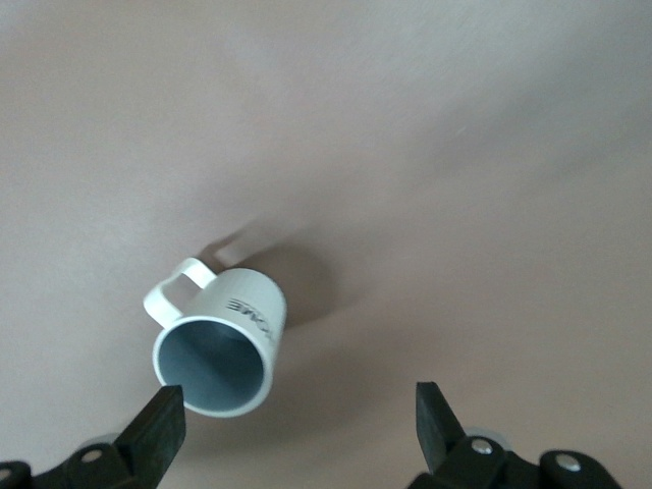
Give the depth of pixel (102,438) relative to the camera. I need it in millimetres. About 408 mm.
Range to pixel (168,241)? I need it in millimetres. Around 344 mm.
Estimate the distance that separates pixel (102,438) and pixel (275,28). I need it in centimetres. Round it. I'd say 43 cm.
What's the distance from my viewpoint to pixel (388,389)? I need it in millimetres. Its depth is about 383 mm.
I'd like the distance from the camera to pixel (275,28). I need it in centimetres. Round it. Roughly 29 cm.
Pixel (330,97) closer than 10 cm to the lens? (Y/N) N.
